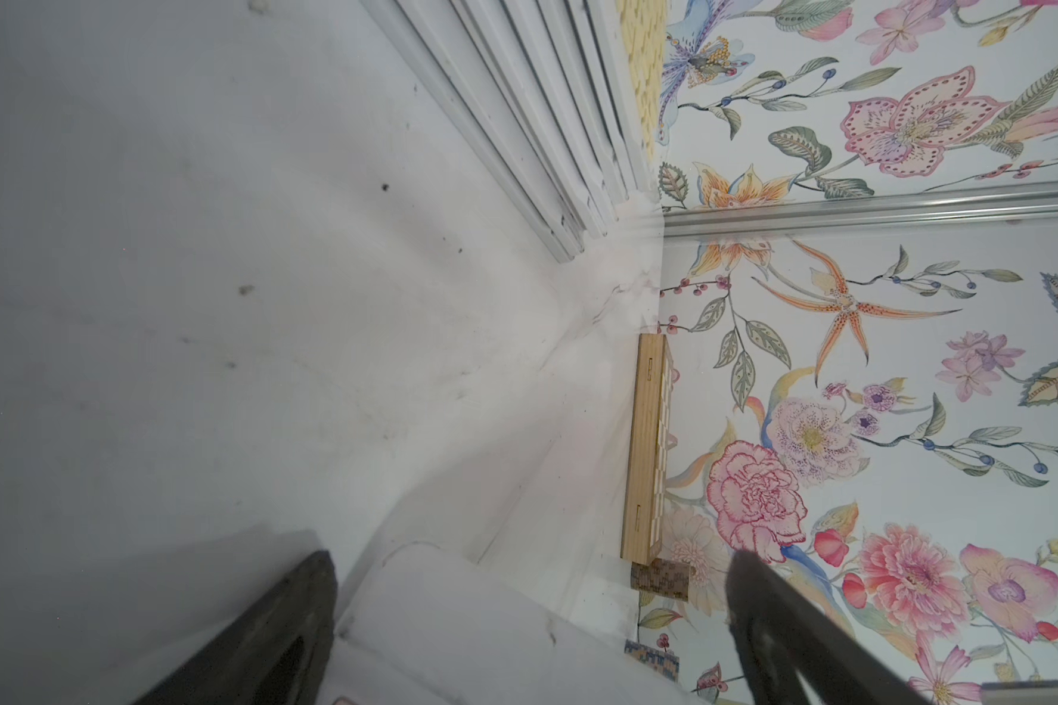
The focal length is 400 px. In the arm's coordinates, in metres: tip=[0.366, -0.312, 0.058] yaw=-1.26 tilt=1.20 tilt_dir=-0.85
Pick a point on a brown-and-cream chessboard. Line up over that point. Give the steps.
Brown-and-cream chessboard: pixel (645, 445)
Where the gripper would land: (384, 534)
Error right in the picture ≈ 0.372 m
Error up in the picture ≈ -0.083 m, after correcting for the viewing angle (in raw pixels, the point is above the landing spot)
Picture right, in the arm's axes = (cos(yaw), sin(yaw)) = (cos(-1.26), sin(-1.26)) = (0.306, -0.952)
Picture up, in the arm's axes = (-sin(yaw), cos(yaw)) = (0.952, 0.306)
Move = error right × picture right + error up × picture up = 0.372 × (0.306, -0.952) + (-0.083) × (0.952, 0.306) = (0.035, -0.380) m
New position = tip + move = (0.366, -0.312) + (0.035, -0.380) = (0.401, -0.692) m
Distance to move = √(0.035² + (-0.380)²) = 0.382 m
Lined up before the move (within 0.02 m)? 0.382 ≥ 0.02, so no
